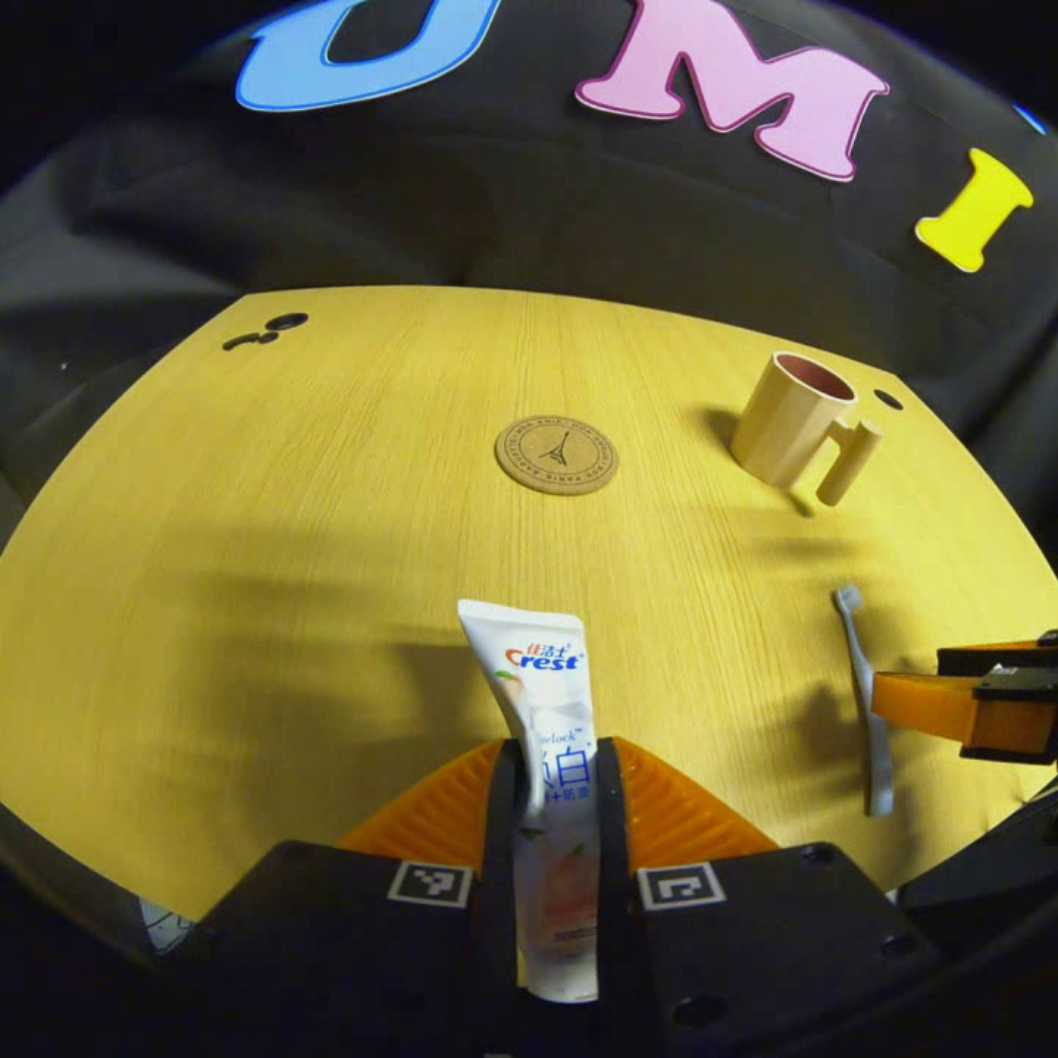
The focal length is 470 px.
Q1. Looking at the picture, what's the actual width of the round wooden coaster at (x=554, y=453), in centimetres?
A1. 9.0 cm

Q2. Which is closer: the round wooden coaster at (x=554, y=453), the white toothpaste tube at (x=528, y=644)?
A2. The white toothpaste tube

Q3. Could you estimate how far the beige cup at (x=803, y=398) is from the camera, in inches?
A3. 12.0 in

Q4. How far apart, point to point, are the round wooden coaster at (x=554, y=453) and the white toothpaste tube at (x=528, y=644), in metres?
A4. 0.226 m

